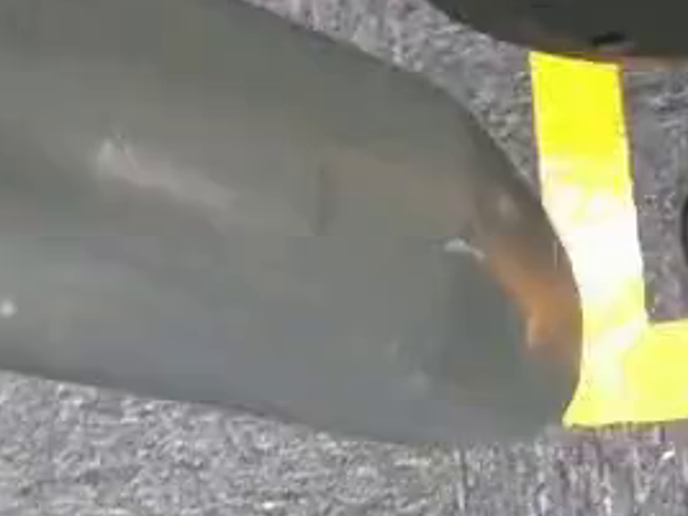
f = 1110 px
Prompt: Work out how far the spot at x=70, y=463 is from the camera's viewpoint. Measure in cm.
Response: 98.2 centimeters.

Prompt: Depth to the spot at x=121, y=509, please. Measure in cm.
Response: 93.9 centimeters.

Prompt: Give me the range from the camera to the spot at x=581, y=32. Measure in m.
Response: 0.230 meters.

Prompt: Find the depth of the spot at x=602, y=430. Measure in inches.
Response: 28.9 inches.

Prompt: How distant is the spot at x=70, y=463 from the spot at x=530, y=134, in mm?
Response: 498 millimeters.

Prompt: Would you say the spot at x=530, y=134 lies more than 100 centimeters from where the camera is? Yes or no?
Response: No.

